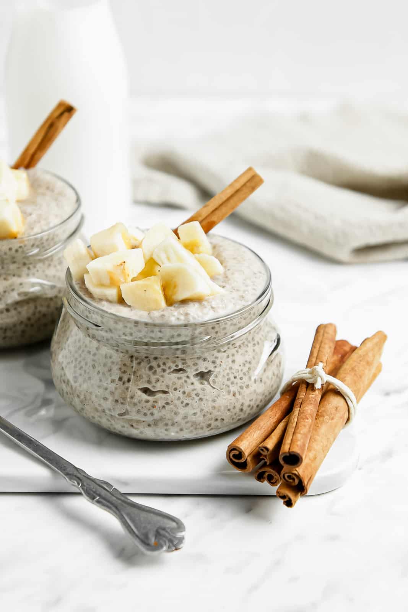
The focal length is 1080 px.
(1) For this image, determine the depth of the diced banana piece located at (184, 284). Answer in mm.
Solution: 469 millimeters
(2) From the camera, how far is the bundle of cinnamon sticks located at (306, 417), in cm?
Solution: 47.9 centimeters
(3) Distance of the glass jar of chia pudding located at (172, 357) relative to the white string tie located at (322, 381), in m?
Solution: 0.073 meters
